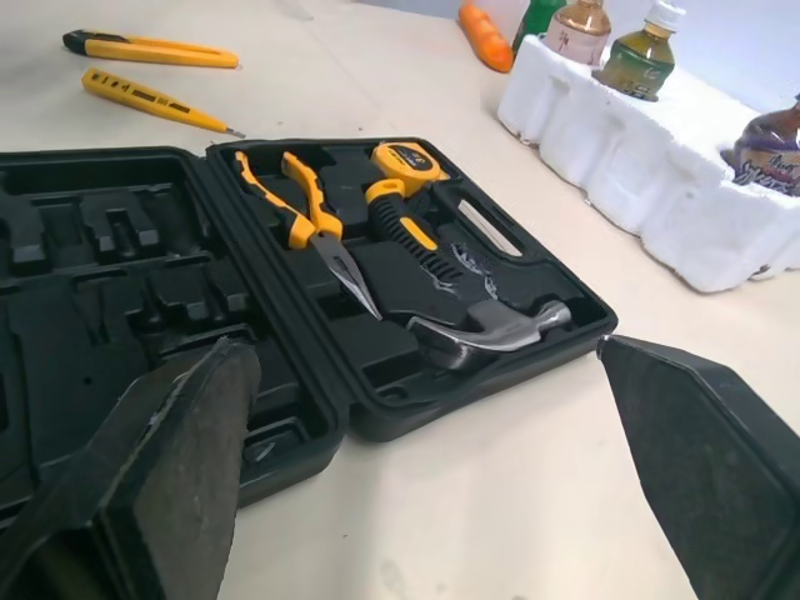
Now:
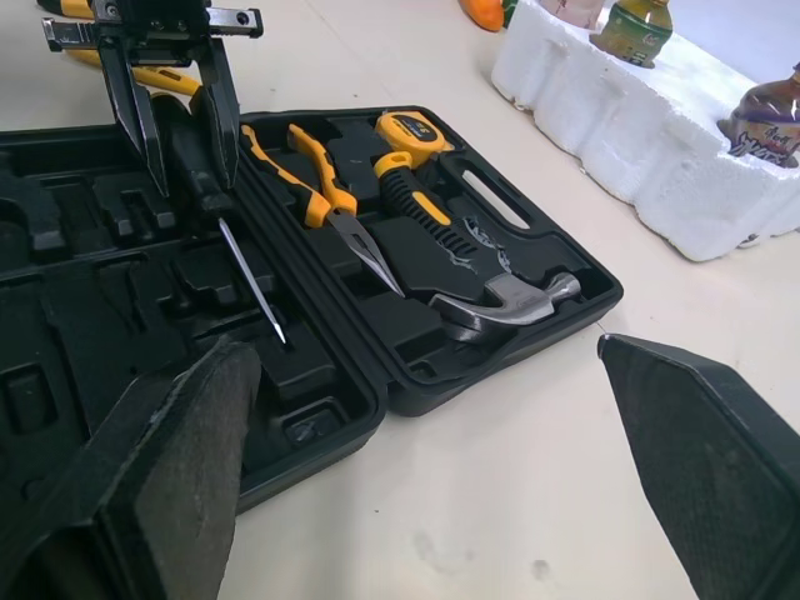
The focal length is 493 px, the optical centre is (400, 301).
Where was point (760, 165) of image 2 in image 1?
[765, 193]
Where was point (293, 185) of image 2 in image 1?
[278, 208]
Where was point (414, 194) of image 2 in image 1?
[402, 219]
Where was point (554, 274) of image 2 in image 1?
[544, 302]
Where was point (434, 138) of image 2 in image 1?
[429, 167]
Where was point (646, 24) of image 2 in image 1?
[648, 59]
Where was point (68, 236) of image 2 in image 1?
[49, 251]
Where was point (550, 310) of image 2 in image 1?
[536, 337]
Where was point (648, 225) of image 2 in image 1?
[654, 256]
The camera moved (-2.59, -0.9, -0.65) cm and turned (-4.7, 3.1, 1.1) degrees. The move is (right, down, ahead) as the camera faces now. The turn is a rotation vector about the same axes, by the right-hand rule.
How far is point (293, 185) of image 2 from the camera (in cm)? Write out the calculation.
Match in image 1: (278, 208)
Lens distortion: small
Without the rotation = (278, 208) rotated by (4.7, -3.1, -1.1) degrees = (244, 166)
Disparity in x = 244 - 293 = -49 px
Pixels from centre = 244 - 400 = -156 px
Depth = (focal length * move right - pixels from centre * move ahead) / disparity = (493 * (-2.59) - (-156) * (-0.65)) / (-49) = (-1276.87 - 101.4) / (-49) = -1378.27 / (-49) = 28.1 cm
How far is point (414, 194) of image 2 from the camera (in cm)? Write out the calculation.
Match in image 1: (402, 219)
Lens distortion: small
Without the rotation = (402, 219) rotated by (4.7, -3.1, -1.1) degrees = (373, 177)
Disparity in x = 373 - 414 = -41 px
Pixels from centre = 373 - 400 = -27 px
Depth = (focal length * move right - pixels from centre * move ahead) / disparity = (493 * (-2.59) - (-27) * (-0.65)) / (-41) = (-1276.87 - 17.55) / (-41) = -1294.42 / (-41) = 31.6 cm
